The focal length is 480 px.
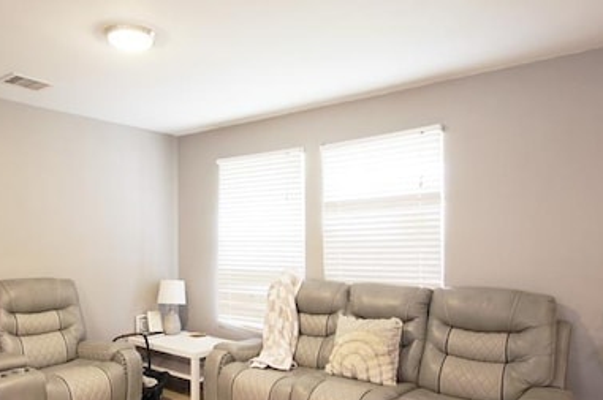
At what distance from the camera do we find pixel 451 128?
3.64 meters

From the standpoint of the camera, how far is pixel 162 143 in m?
5.05

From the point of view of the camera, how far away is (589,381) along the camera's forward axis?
10.1 ft

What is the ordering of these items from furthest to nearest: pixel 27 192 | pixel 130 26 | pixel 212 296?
pixel 212 296 > pixel 27 192 > pixel 130 26

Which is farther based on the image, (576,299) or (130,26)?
(576,299)

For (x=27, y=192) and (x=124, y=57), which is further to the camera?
(x=27, y=192)

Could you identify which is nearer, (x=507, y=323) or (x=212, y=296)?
(x=507, y=323)

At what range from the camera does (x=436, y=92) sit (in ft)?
12.2

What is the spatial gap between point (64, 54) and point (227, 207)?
2.25 metres

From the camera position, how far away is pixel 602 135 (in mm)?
3175

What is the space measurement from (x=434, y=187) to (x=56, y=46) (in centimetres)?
268

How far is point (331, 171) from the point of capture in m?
4.14

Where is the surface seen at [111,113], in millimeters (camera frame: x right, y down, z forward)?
(-1711, -778, 4202)

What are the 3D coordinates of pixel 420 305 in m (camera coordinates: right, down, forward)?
(0.79, 0.73, 3.41)

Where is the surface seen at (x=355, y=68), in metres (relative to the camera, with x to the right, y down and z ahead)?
(0.33, -0.86, 3.37)

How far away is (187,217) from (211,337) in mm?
1312

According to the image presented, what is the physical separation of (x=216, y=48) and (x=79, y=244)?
2.34m

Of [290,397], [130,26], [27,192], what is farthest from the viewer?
[27,192]

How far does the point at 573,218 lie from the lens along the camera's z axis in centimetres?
321

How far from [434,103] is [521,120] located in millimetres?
583

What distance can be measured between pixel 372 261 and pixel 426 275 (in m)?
0.42

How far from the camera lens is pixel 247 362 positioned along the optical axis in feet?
11.7

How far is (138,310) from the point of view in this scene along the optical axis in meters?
4.62
